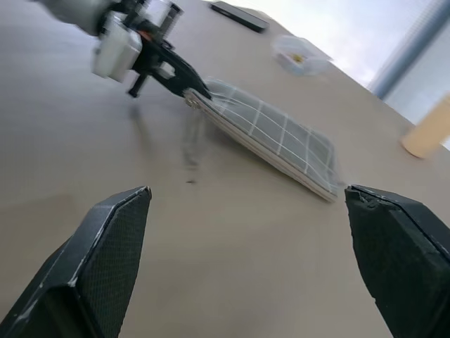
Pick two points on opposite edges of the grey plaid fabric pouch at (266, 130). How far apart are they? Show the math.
Real size ≈ 20.2 cm
Edges: (212, 96), (338, 176)
Size in the image = √((338 - 212)² + (176 - 96)²) = 149 px
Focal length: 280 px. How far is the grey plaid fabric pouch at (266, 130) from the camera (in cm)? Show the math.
Distance = focal length × real size / size in the image = 280 × 20.2 / 149 = 38.0 cm
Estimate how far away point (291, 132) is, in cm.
38.2
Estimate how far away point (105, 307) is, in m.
0.065
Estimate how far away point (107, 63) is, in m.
0.263
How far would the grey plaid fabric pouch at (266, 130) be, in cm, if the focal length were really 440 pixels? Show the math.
Distance = focal length × real size / size in the image = 440 × 20.2 / 149 = 59.7 cm
